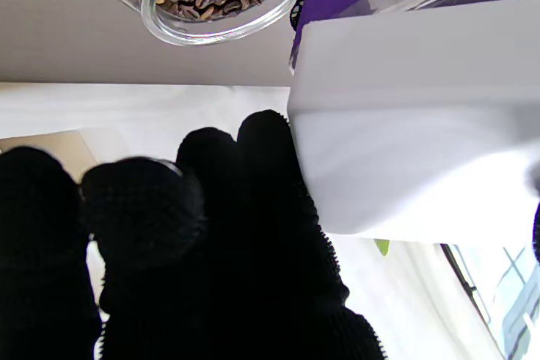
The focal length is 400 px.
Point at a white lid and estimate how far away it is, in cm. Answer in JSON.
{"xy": [443, 111], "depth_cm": 8.6}
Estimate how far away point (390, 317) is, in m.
0.67
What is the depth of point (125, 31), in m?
0.42
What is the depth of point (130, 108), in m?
0.52
